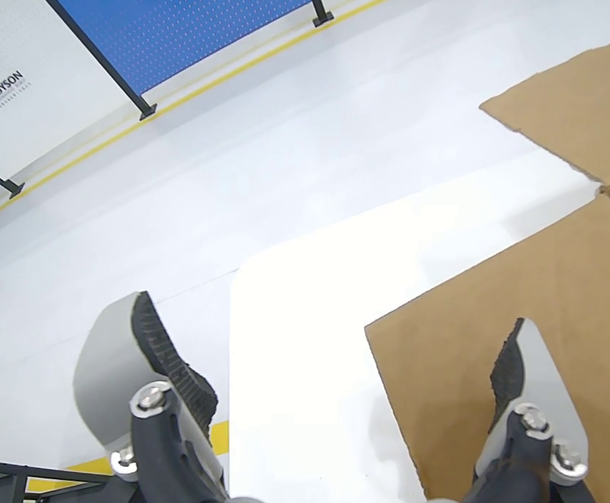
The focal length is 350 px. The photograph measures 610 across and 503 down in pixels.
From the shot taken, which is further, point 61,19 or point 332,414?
point 61,19

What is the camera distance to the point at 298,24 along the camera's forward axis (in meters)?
2.589

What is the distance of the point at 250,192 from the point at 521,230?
4.902ft

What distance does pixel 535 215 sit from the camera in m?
0.311

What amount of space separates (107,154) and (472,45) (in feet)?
8.017

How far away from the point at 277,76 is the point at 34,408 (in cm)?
219.1

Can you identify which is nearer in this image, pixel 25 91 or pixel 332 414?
pixel 332 414

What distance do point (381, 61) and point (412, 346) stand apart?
2.111m

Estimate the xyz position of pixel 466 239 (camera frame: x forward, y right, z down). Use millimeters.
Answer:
(326, 156, -13)

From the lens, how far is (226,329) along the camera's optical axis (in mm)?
1280

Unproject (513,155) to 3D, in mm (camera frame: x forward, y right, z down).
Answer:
(1232, 753, -353)

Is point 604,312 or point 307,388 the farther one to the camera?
point 307,388

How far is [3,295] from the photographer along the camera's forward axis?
2.153m

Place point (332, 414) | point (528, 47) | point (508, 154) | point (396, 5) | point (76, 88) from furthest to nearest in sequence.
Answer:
point (76, 88), point (396, 5), point (528, 47), point (508, 154), point (332, 414)

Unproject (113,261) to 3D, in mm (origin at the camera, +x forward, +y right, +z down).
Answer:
(1850, -979, 52)

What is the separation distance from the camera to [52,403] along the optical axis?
4.746 feet

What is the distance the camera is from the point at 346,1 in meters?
2.519

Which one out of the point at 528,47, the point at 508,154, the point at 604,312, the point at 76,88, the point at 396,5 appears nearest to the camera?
the point at 604,312

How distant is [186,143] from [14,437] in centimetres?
175.2

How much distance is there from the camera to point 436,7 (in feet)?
6.729

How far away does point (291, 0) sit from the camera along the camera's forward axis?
2.483 m

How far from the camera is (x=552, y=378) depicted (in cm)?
7.7

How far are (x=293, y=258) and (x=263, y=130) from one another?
5.670 ft
